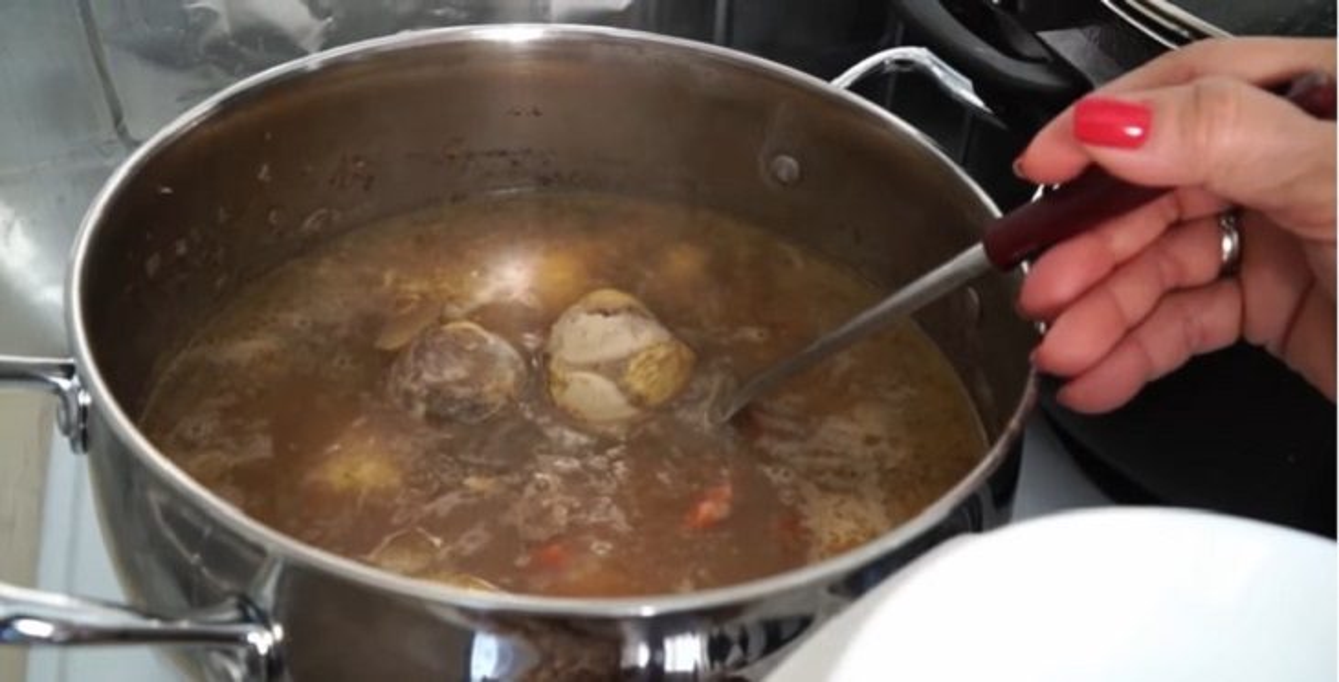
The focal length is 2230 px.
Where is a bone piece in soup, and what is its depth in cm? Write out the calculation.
Location: (613, 360)
Opposite edges: (545, 352), (692, 367)
Size in pixels = √((692 - 545)² + (367 - 352)²) = 148 px
Physical size ≈ 4.7 cm
Distance from the camera = focal length × physical size / size in pixels = 2230 × 4.7 / 148 = 70.8 cm
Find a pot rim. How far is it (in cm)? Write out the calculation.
Location: (441, 589)
Opposite edges: (74, 259), (1006, 450)
Size in pixels = √((1006 - 74)² + (450 - 259)²) = 951 px
Physical size ≈ 23.1 cm
Distance from the camera = focal length × physical size / size in pixels = 2230 × 23.1 / 951 = 54.2 cm
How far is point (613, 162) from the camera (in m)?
0.778
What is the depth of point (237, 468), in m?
0.679
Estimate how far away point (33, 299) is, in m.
0.859
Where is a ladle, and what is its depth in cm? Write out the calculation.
Location: (1002, 253)
Opposite edges: (710, 413), (1332, 77)
Size in pixels = √((1332 - 710)² + (413 - 77)²) = 707 px
Physical size ≈ 19.0 cm
Distance from the camera = focal length × physical size / size in pixels = 2230 × 19.0 / 707 = 59.9 cm
